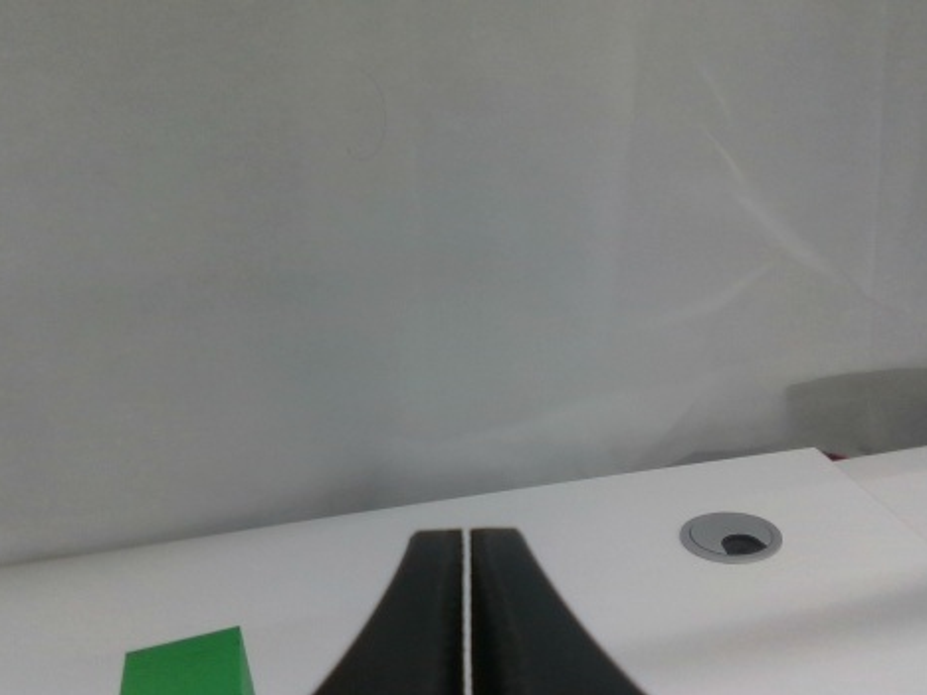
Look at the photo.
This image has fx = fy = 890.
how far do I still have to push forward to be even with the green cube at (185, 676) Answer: 193 millimeters
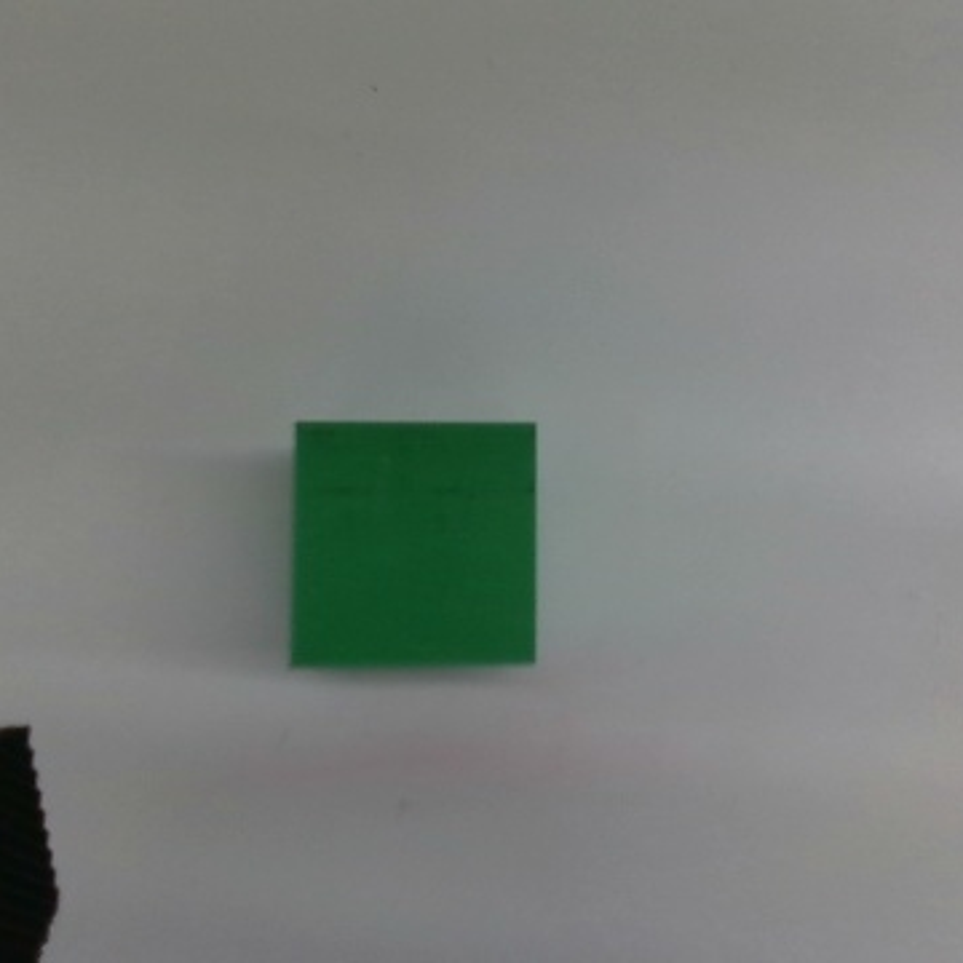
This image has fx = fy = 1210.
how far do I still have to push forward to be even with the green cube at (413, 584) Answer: 124 millimeters
